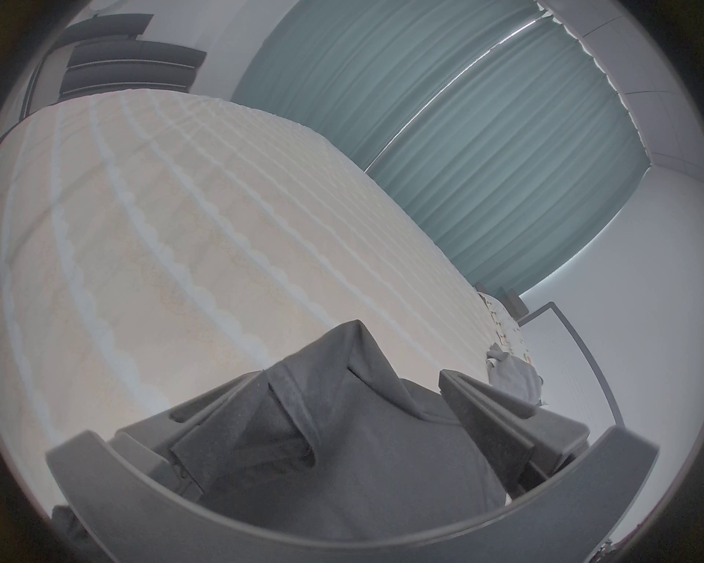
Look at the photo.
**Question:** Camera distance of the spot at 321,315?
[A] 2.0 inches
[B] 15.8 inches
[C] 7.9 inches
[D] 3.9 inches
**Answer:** [C] 7.9 inches

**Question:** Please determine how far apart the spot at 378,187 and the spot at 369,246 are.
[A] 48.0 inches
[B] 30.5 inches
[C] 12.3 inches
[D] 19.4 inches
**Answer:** [B] 30.5 inches

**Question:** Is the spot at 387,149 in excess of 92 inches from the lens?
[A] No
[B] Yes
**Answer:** [A] No

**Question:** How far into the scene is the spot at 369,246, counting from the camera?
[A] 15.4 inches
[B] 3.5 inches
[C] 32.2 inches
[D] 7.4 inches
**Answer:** [A] 15.4 inches

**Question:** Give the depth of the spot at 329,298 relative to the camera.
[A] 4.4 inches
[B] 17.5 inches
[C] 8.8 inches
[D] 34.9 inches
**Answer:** [C] 8.8 inches

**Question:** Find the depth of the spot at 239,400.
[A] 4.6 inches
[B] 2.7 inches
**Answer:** [B] 2.7 inches

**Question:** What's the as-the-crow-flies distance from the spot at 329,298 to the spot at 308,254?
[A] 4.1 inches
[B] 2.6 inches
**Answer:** [B] 2.6 inches

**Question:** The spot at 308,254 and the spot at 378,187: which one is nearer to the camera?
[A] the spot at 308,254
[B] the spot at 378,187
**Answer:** [A] the spot at 308,254

